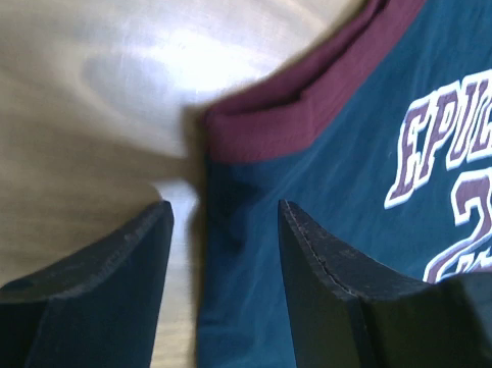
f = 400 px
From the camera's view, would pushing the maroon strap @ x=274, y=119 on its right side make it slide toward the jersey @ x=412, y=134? no
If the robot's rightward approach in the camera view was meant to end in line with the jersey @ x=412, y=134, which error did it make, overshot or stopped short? stopped short
